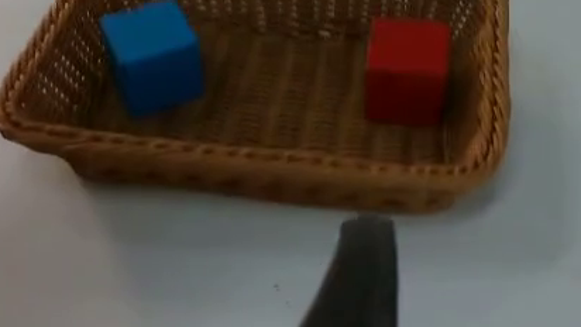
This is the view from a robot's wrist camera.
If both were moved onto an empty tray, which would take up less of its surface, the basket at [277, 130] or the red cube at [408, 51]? the red cube
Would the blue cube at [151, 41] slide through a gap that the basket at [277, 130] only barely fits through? yes
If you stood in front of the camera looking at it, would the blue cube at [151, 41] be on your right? yes
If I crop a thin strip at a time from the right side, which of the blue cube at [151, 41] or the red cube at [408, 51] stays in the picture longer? the blue cube
